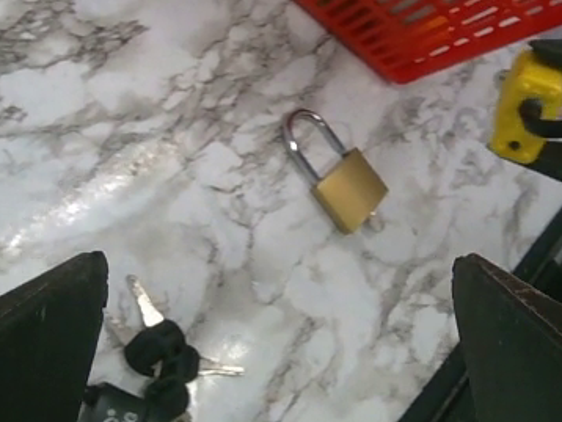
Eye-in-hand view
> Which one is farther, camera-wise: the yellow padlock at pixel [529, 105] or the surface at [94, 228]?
The surface at [94, 228]
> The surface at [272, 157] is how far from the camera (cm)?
About 50.9 centimeters
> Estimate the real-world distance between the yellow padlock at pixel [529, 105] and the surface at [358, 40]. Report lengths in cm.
About 31.4 centimeters
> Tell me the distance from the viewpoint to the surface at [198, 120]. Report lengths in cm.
About 47.9 centimeters
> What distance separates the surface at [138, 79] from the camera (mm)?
About 458 millimeters
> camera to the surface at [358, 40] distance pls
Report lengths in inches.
About 22.5 inches
